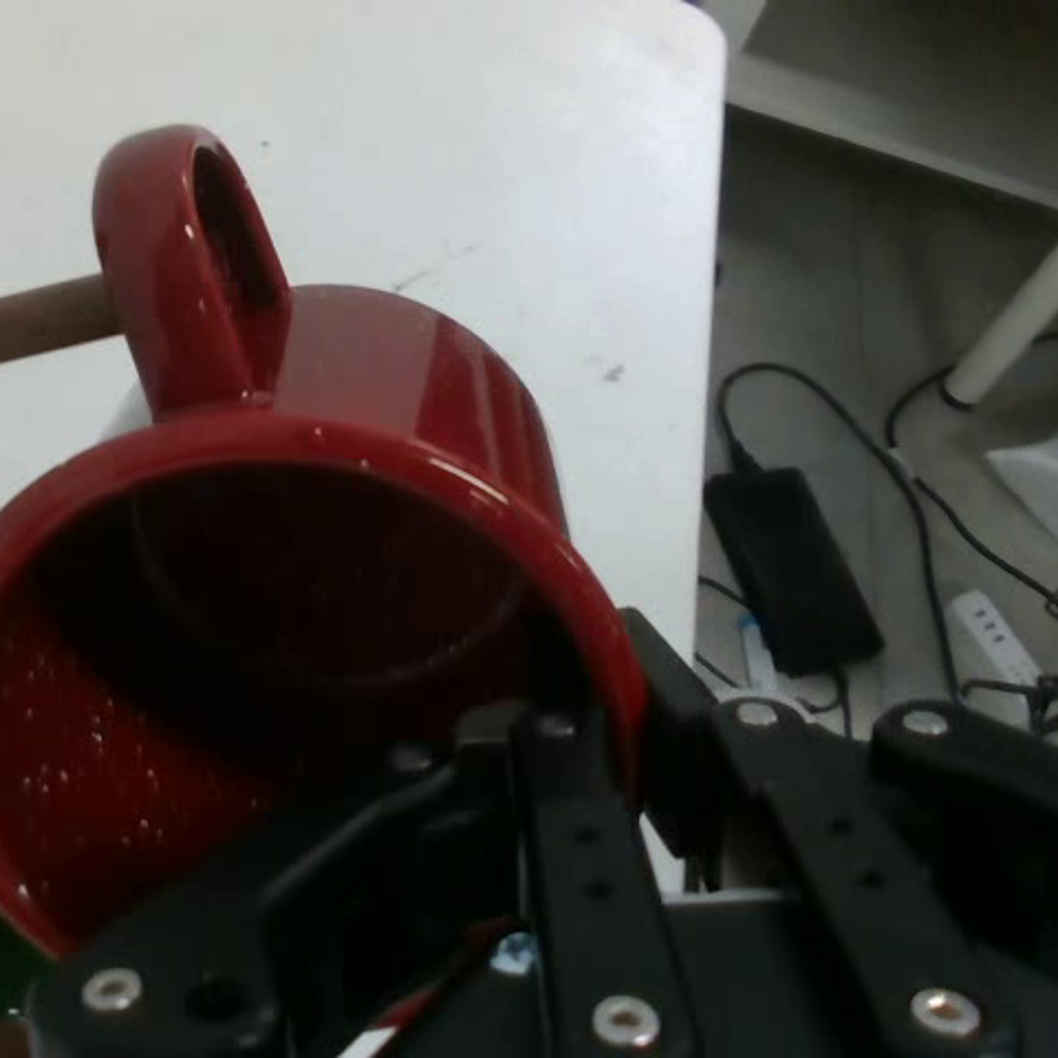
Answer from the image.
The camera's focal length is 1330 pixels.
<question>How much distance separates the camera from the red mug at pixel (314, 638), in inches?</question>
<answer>The depth is 9.2 inches.</answer>
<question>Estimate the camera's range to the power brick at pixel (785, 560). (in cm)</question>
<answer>Roughly 115.6 centimeters from the viewpoint.</answer>
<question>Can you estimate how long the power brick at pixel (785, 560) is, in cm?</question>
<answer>It's 18.9 centimeters long.</answer>
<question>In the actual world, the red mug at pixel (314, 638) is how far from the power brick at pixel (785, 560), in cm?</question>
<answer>It's about 99.0 centimeters.</answer>
